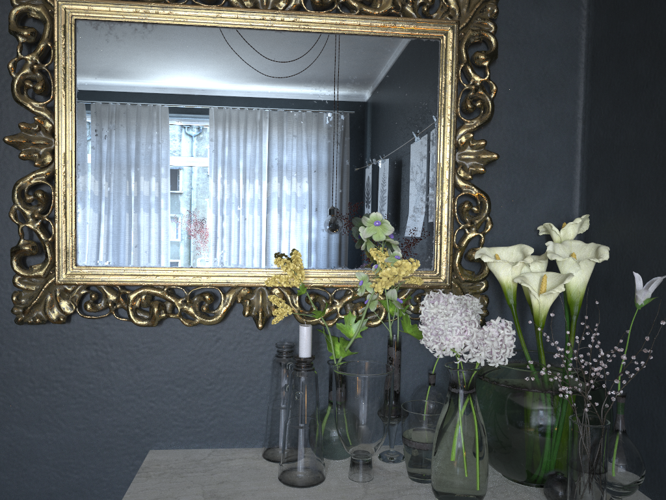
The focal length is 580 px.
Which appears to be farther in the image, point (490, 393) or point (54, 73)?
point (54, 73)

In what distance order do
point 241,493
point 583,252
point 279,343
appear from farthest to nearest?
point 279,343 → point 583,252 → point 241,493

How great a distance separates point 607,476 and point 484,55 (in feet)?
2.91

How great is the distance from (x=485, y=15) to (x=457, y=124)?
0.81ft

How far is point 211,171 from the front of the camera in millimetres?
1258

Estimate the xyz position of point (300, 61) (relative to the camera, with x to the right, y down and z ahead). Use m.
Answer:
(-0.07, -0.43, 1.27)

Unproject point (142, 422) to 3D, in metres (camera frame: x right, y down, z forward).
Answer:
(-0.43, 0.37, 1.29)

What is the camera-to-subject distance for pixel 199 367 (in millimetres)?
1299

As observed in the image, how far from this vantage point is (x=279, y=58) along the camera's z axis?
1.26 meters

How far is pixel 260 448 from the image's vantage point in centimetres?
132

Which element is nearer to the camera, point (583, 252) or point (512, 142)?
point (583, 252)

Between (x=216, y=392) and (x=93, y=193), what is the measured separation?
51cm

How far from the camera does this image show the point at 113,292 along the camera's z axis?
125 centimetres

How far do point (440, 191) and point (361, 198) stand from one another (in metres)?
0.18

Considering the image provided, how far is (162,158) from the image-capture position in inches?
49.1

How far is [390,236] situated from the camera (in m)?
1.27

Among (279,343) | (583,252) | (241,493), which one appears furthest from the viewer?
(279,343)

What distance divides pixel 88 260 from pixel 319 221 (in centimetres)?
51

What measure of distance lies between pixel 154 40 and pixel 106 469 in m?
0.95

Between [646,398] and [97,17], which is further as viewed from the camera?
[97,17]

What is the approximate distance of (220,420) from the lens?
51.6 inches

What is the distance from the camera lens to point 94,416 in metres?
1.28

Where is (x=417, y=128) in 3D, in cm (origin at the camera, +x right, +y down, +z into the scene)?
(19, -29, 130)
